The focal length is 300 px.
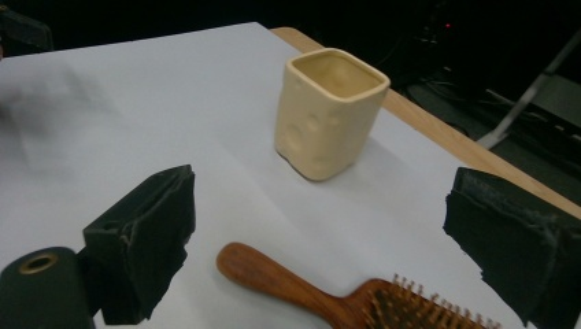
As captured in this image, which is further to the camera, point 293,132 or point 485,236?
point 293,132

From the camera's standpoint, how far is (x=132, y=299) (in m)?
0.063

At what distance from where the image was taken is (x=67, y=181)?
283 millimetres

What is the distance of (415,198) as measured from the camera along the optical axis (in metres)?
0.334

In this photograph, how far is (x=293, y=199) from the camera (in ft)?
1.011

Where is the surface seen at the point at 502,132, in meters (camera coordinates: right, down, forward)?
(1.062, -0.159, 1.480)

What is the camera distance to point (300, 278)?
0.233m

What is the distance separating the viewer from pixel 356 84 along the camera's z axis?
315 millimetres

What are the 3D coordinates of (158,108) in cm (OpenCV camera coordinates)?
(-16.7, -7.0, 37.6)

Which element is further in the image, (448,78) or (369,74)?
(448,78)

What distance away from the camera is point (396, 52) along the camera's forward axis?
156.6 centimetres

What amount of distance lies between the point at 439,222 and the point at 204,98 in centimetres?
32.7

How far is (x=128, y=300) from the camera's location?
0.063 metres

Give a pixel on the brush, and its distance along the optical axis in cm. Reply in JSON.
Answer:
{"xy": [340, 310], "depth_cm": 22.1}

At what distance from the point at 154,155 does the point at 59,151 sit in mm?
93

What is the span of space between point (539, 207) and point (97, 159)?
0.350 meters

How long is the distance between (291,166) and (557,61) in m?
1.500

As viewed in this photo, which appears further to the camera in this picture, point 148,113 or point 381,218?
point 148,113
